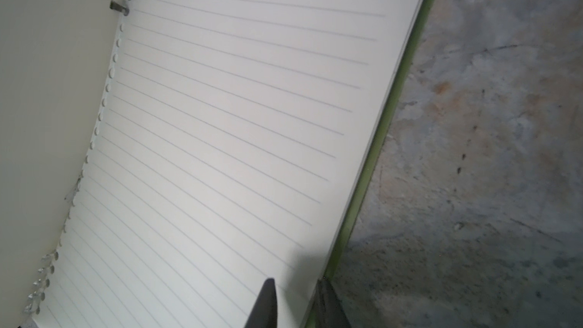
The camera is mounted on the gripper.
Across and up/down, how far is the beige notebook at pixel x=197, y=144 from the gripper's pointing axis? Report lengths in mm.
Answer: left: 51 mm; up: 28 mm
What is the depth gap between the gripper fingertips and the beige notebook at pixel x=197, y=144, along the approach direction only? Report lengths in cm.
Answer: approx. 6.0 cm
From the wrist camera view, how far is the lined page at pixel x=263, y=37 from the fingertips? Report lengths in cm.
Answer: approx. 10.6 cm
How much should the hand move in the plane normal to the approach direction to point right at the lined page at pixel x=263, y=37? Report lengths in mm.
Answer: left: 14 mm; up: 76 mm
